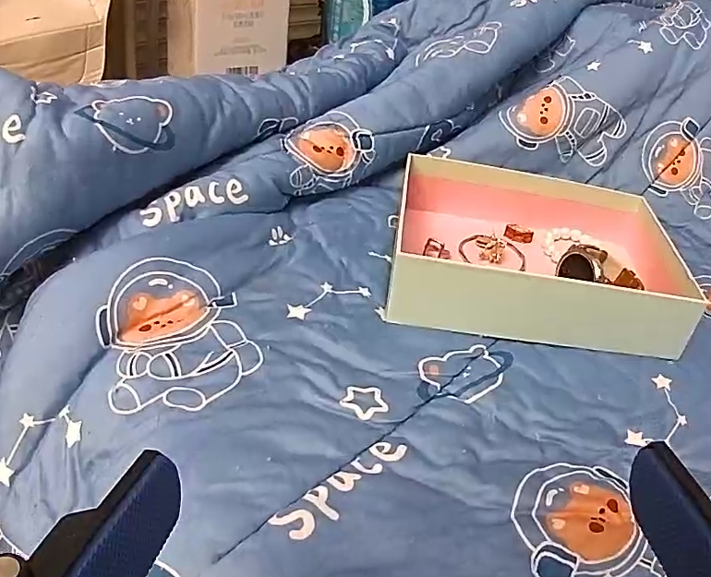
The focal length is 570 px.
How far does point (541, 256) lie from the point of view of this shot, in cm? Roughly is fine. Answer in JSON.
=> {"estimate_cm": 42}
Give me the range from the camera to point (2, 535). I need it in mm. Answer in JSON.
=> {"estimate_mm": 226}
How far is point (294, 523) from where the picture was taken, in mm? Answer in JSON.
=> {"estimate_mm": 211}
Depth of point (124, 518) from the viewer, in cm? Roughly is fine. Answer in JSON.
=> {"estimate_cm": 9}
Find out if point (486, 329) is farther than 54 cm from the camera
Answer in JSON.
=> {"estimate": false}
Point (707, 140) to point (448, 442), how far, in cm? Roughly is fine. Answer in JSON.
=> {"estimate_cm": 42}
